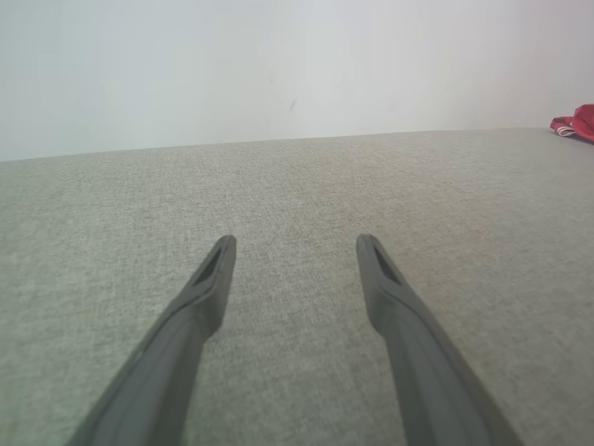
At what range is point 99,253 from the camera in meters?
0.121

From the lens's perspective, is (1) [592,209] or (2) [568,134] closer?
(1) [592,209]

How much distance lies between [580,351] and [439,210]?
9.6cm

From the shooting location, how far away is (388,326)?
0.263 ft

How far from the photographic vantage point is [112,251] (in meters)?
0.123

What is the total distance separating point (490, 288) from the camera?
4.91 inches

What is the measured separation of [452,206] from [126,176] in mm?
205

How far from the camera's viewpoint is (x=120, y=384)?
0.056 metres

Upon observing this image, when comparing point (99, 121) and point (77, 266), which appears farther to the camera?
point (99, 121)

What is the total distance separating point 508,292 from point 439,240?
3.9 cm

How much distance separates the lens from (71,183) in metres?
0.176

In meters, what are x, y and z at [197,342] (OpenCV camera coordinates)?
(-0.025, 0.030, 0.074)

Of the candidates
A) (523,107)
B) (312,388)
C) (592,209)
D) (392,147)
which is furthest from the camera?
(523,107)

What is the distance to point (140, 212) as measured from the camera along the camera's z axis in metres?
0.150

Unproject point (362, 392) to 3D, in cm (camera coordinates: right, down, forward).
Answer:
(1.9, 4.9, 8.4)

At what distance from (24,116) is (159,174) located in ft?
1.017

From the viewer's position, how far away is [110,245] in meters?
0.126

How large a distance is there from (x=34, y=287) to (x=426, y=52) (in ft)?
1.910

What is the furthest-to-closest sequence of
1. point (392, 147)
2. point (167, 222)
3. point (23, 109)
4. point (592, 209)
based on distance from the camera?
point (23, 109), point (392, 147), point (592, 209), point (167, 222)

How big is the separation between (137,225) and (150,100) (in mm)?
326

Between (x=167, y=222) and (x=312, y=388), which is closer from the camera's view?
(x=312, y=388)

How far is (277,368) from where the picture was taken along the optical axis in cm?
8.6

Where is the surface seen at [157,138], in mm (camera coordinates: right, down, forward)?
(-195, -119, 421)
